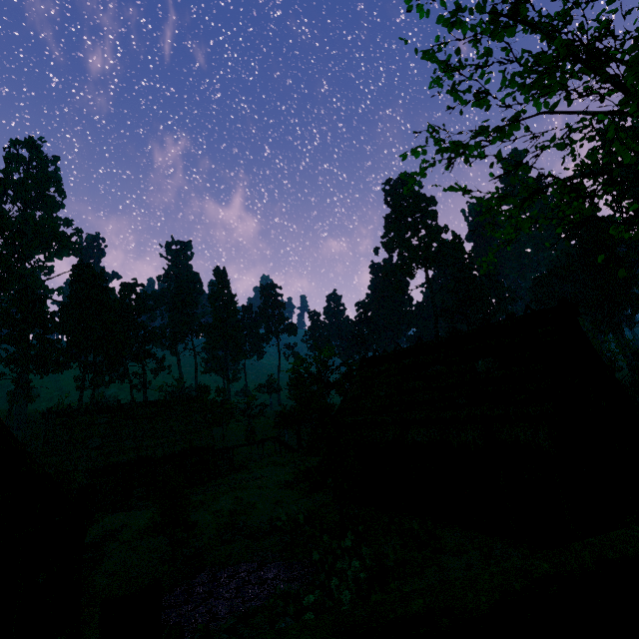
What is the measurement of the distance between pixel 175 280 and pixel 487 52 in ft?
241

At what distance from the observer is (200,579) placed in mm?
14258

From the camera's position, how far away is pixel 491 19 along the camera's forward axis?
7.03 m

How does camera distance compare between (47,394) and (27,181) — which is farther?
(47,394)

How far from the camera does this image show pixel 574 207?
802 centimetres

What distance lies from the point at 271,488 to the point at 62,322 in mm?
44820

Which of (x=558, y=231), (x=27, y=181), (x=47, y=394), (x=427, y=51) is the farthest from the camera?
(x=47, y=394)

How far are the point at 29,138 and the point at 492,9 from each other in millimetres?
86046

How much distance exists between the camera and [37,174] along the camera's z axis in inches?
2633

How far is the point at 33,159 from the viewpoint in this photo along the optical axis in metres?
63.5

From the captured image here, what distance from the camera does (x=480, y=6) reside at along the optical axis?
6980mm

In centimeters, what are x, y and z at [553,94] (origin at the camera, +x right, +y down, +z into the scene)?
(407, -392, 556)

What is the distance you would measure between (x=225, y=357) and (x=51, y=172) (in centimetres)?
5426

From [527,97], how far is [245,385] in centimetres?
7614

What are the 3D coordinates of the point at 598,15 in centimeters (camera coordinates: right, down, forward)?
(893, -973, 1023)

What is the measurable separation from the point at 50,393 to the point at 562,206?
98042mm

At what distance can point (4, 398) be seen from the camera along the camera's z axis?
71000 millimetres

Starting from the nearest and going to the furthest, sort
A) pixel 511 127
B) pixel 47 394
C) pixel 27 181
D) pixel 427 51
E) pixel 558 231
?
1. pixel 427 51
2. pixel 511 127
3. pixel 558 231
4. pixel 27 181
5. pixel 47 394

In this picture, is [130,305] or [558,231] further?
[130,305]

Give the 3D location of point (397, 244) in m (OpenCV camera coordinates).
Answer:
(18.71, -17.99, 76.25)

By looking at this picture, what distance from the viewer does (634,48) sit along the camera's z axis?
15.5 ft

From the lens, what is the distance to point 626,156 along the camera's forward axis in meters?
6.37
